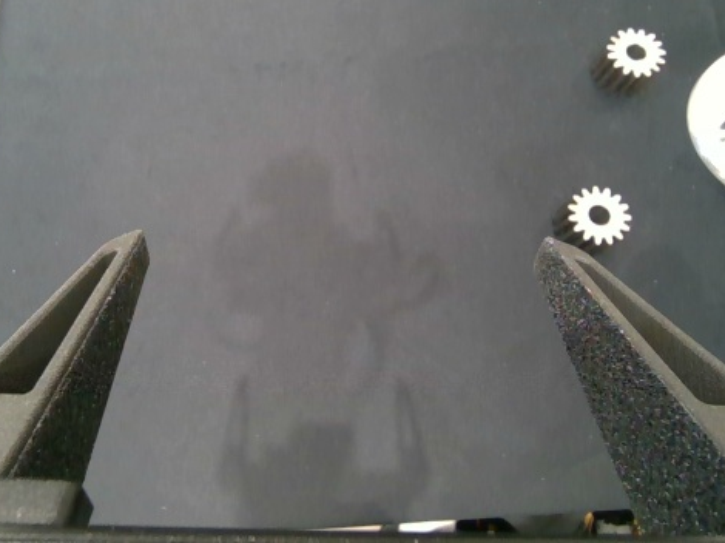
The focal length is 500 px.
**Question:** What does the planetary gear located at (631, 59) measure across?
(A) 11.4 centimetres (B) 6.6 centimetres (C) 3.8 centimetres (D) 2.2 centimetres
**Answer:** C

